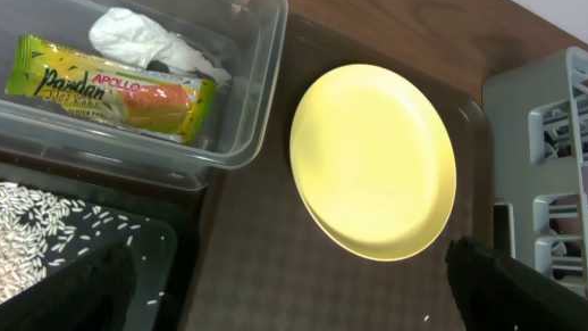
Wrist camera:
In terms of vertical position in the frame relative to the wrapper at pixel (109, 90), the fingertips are further down.
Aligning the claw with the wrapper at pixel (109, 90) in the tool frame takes 13.3cm to the left and 2.2cm down.
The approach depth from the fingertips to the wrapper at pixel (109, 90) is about 18.1cm.
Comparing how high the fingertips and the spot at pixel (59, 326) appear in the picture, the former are higher.
